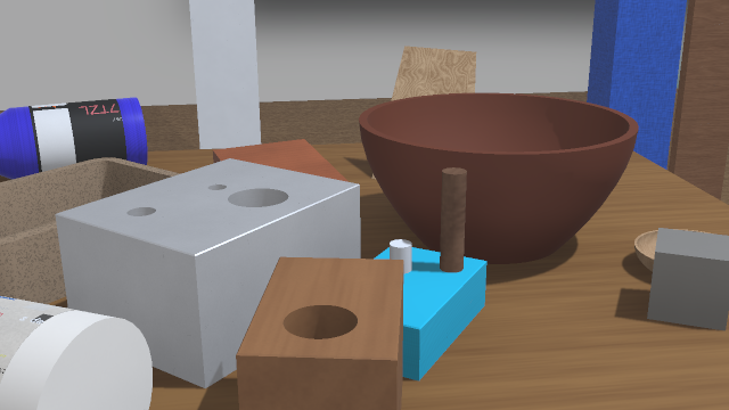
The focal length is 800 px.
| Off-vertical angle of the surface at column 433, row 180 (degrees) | 15° |
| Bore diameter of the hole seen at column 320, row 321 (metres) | 0.024 m |
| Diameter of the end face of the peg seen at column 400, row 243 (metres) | 0.010 m |
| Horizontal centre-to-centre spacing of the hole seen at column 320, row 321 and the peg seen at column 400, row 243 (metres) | 0.115 m |
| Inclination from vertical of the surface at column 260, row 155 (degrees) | 81° |
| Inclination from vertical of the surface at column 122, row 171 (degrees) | 1° |
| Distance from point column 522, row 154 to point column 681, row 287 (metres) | 0.094 m |
